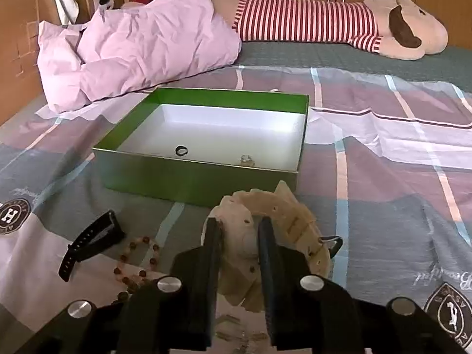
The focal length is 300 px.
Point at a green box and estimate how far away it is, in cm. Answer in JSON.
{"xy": [219, 126], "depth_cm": 53.8}
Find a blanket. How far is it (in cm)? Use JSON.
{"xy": [444, 201], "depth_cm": 35.2}
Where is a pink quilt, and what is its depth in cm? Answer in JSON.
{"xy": [168, 39], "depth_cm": 71.5}
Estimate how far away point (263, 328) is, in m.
0.243
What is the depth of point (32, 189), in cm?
41.2
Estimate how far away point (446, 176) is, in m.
0.394
